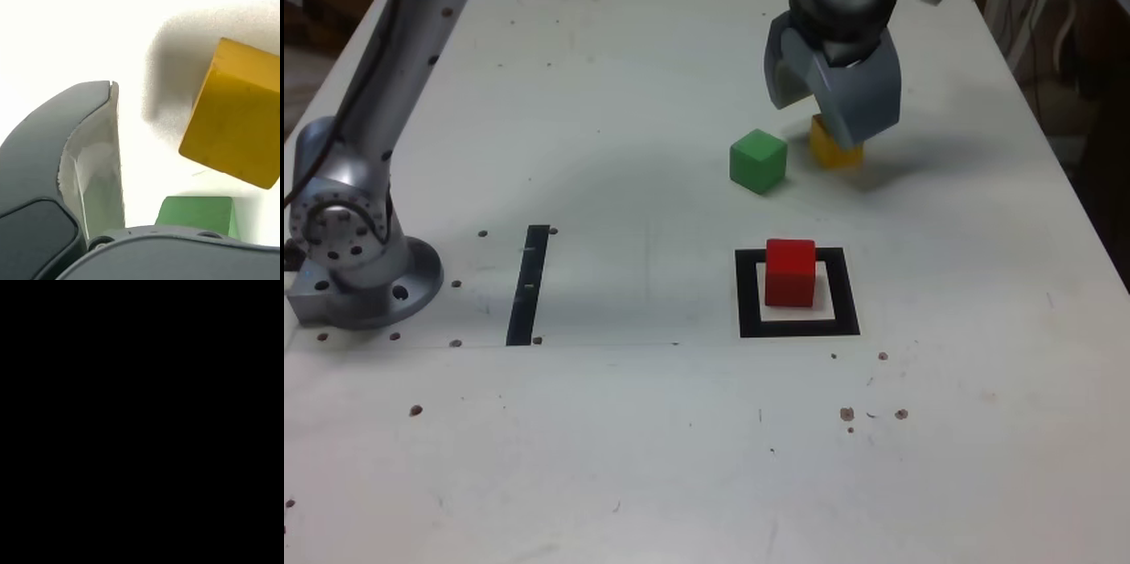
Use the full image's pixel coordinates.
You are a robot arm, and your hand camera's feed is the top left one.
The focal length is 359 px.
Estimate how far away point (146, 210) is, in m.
0.222
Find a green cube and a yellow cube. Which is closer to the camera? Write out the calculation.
Green cube: at (195, 213), depth ~ 19.6 cm
Yellow cube: at (250, 111), depth ~ 13.1 cm
Compare the depths: 13.1 < 19.6
Closer: yellow cube
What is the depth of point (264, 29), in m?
0.151
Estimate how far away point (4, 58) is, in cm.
20.6
